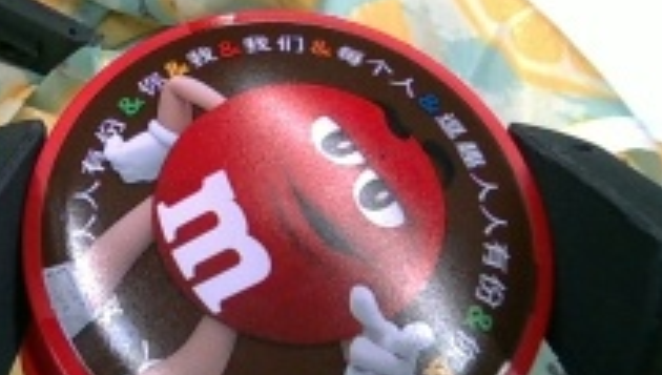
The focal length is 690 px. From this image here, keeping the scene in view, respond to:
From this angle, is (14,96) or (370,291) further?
(14,96)

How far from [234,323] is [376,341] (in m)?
0.017

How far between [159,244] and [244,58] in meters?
0.029

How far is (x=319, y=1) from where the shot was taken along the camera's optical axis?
0.147m

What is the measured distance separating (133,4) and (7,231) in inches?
6.32

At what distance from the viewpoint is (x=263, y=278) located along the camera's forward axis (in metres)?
0.083

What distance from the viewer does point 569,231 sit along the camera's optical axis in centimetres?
9.1

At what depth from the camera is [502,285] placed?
0.089m

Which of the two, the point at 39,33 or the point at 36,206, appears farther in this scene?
the point at 39,33

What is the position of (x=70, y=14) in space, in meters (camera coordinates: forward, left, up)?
(0.234, 0.094, 0.063)

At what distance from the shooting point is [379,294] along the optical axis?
0.085m

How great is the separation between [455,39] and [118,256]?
89 mm

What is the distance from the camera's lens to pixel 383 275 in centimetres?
8.6

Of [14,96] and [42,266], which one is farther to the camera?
[14,96]

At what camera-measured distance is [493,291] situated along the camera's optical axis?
0.088 metres

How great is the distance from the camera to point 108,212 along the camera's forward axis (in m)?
0.083

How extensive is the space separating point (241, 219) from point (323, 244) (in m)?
0.010

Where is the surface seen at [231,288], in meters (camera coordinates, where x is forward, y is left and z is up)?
(0.082, 0.012, -0.012)

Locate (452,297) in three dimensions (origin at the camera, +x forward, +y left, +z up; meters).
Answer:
(0.087, -0.014, -0.013)

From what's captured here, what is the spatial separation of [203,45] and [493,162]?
0.138 ft

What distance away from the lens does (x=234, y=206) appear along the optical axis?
0.085 metres
